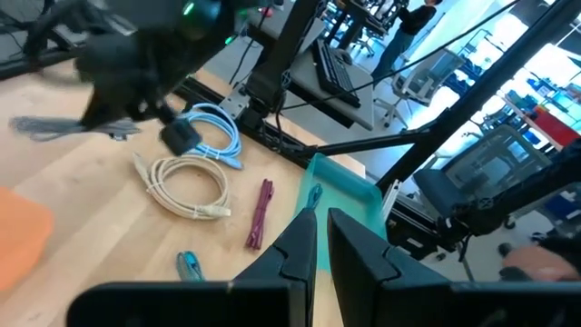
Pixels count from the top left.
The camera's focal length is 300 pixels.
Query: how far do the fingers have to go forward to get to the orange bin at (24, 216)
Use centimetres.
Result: 17.0
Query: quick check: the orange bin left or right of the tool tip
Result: left
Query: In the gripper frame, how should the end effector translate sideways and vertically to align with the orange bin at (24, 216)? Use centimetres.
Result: left 29.1 and down 9.8
